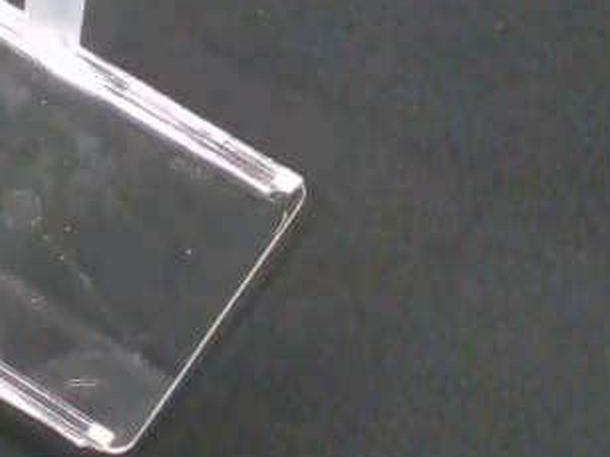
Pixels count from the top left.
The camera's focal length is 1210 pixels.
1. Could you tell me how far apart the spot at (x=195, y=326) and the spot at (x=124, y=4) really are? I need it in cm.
11.1 centimetres.
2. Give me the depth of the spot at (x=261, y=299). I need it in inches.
13.3 inches.
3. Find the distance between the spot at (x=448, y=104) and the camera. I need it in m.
0.379 metres.
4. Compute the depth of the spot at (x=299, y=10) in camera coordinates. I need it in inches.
15.2 inches.
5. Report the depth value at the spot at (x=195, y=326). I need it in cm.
32.9 centimetres.
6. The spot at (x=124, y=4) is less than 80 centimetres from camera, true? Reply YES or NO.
YES.
